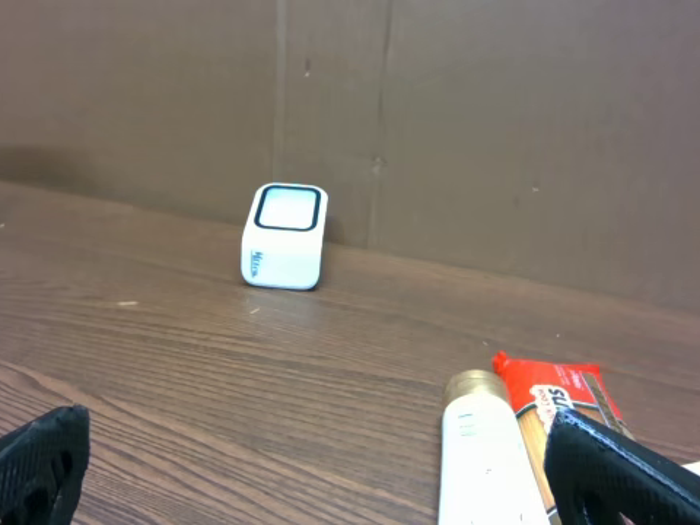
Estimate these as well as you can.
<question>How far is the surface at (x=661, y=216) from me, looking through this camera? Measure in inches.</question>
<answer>21.1</answer>
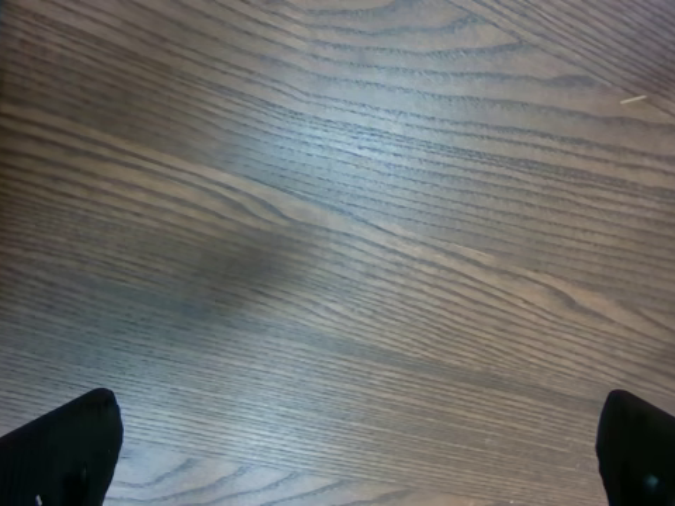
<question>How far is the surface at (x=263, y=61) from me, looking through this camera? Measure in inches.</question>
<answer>8.9</answer>
